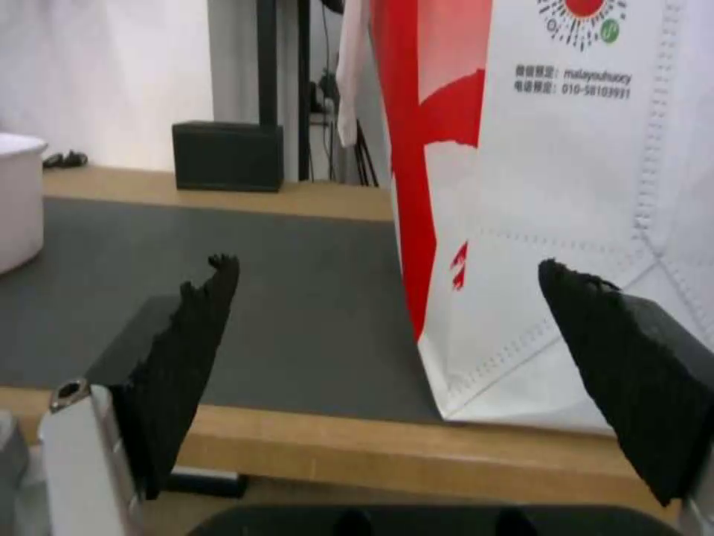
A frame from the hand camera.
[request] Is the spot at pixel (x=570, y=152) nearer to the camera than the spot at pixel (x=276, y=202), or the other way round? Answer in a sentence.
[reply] Of the spot at pixel (x=276, y=202) and the spot at pixel (x=570, y=152), the one in front from the camera's view is the spot at pixel (x=570, y=152).
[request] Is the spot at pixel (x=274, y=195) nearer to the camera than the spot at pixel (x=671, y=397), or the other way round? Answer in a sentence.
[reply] Of the spot at pixel (x=671, y=397) and the spot at pixel (x=274, y=195), the one in front from the camera's view is the spot at pixel (x=671, y=397).
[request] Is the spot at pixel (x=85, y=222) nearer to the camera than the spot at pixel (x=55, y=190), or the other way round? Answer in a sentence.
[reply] Of the spot at pixel (x=55, y=190) and the spot at pixel (x=85, y=222), the one in front from the camera's view is the spot at pixel (x=85, y=222).
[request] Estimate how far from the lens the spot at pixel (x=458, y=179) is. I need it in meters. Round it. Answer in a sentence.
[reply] The camera depth at the spot at pixel (x=458, y=179) is 0.21 m.
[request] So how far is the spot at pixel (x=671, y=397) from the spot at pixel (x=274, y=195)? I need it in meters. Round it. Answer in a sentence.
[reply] The spot at pixel (x=671, y=397) and the spot at pixel (x=274, y=195) sit about 0.72 m from each other.
